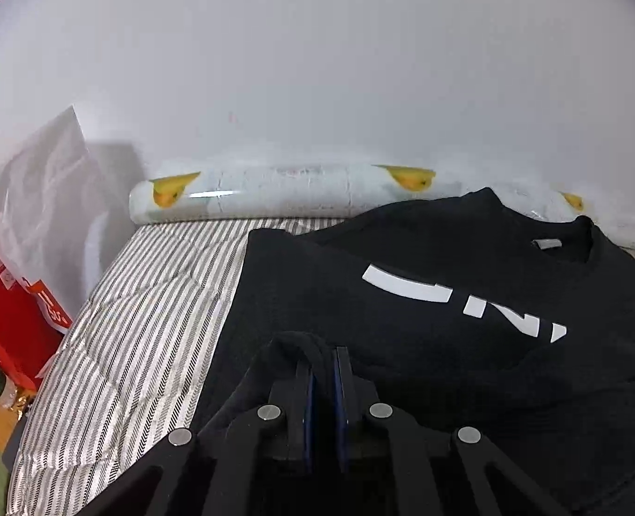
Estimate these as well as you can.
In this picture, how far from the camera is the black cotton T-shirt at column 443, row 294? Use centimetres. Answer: about 16.2 cm
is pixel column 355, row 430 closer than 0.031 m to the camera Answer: nope
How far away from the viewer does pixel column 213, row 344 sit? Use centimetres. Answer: about 16.3 cm
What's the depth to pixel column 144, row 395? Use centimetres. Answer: about 13.1 cm
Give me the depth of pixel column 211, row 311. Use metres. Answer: about 0.184 m
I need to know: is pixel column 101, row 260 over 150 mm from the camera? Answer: yep
